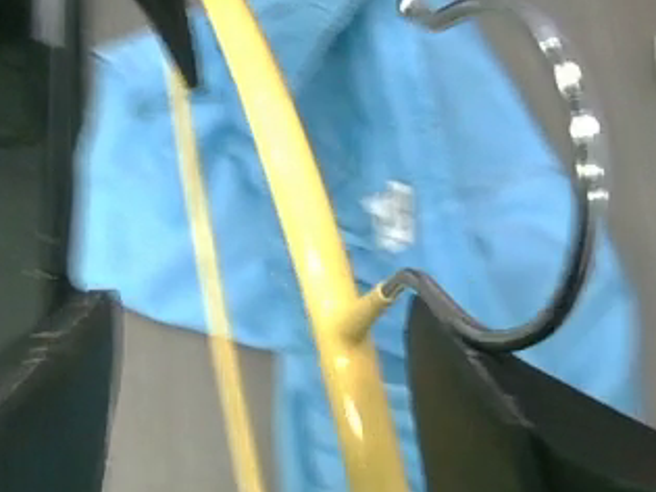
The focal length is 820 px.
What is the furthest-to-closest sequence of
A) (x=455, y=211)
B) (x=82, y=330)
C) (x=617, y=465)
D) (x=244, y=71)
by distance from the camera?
(x=455, y=211), (x=244, y=71), (x=82, y=330), (x=617, y=465)

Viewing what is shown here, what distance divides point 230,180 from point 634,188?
0.793 ft

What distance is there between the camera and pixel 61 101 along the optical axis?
50.1cm

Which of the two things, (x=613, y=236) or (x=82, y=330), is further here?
(x=613, y=236)

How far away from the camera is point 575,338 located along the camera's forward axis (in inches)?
17.44

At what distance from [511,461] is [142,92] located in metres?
0.433

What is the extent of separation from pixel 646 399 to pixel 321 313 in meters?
0.356

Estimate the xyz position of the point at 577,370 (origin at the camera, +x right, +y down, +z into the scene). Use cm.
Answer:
(13.1, 6.5, 44.1)

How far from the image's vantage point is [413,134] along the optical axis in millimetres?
448

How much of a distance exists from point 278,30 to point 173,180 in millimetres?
107

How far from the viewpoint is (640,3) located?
0.539 metres

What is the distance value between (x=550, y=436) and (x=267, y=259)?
38.3 centimetres

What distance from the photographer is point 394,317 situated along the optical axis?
43.8cm

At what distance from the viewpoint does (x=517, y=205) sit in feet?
1.518

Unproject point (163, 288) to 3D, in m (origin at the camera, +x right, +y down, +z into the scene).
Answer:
(-0.094, 0.024, 0.459)

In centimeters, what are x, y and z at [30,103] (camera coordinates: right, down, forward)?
(-18.4, -8.8, 48.9)

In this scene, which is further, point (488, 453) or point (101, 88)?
point (101, 88)

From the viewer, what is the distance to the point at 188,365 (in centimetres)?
45.7

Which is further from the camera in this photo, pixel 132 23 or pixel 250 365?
pixel 132 23

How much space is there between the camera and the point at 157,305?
457mm

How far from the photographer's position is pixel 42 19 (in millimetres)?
515

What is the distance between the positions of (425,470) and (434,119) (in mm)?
330

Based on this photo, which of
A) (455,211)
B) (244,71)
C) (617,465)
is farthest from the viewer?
(455,211)
